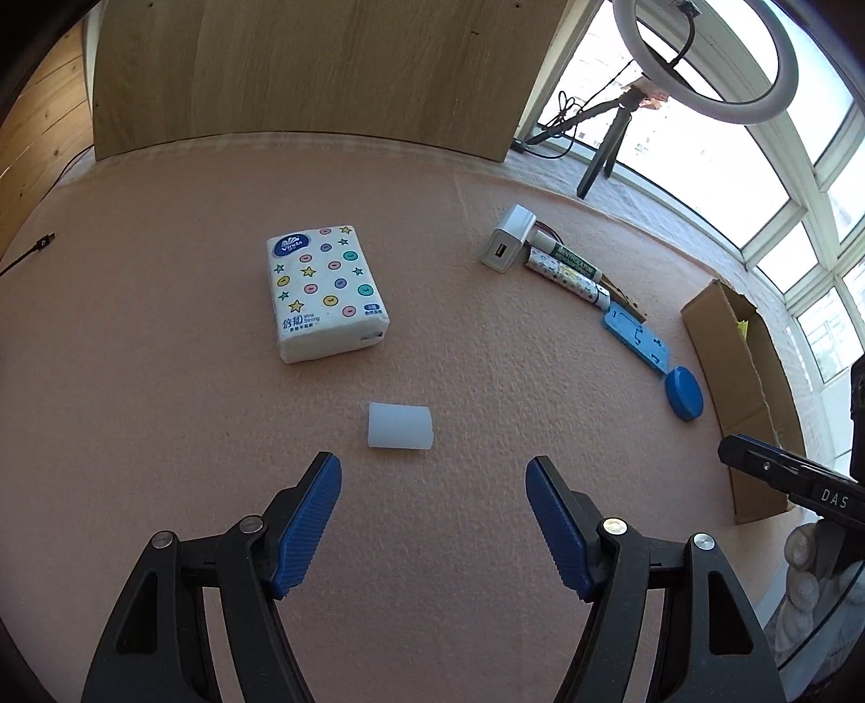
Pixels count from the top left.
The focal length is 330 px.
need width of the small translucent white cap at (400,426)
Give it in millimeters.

21

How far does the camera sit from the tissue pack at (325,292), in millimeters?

155

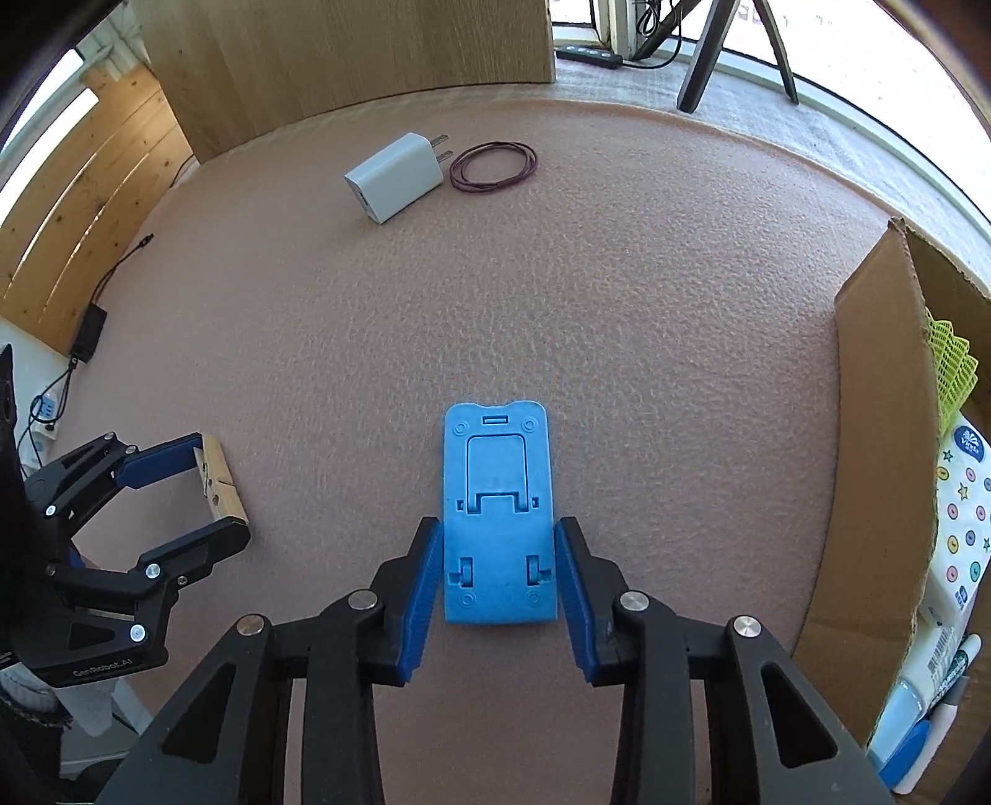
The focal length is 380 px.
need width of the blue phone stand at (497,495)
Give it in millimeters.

37

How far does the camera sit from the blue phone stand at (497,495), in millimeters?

126

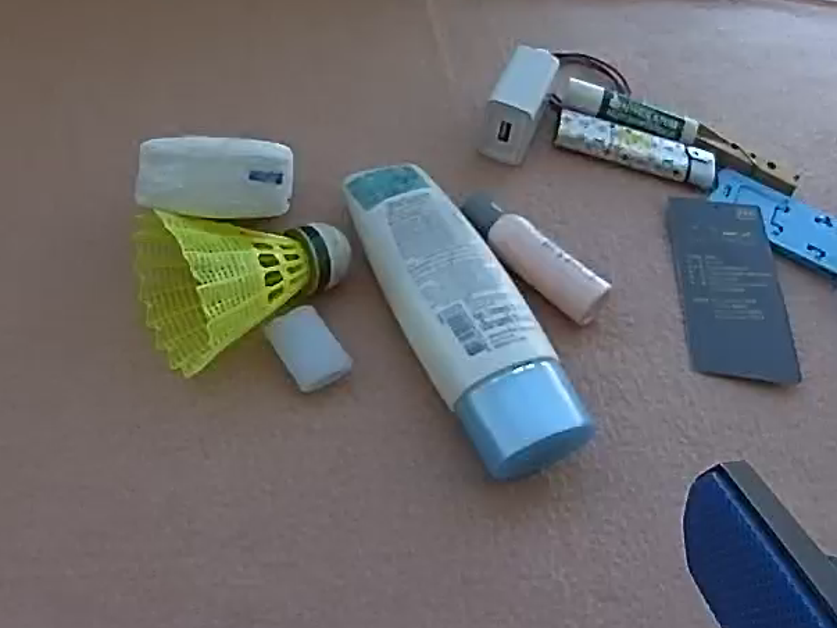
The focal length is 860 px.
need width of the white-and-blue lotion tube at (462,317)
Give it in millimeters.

46

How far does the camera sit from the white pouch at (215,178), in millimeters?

298

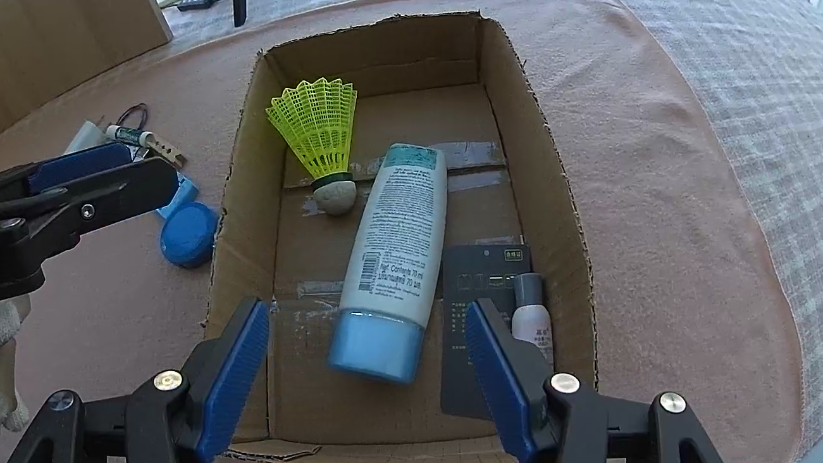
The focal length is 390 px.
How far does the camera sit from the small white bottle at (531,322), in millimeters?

175

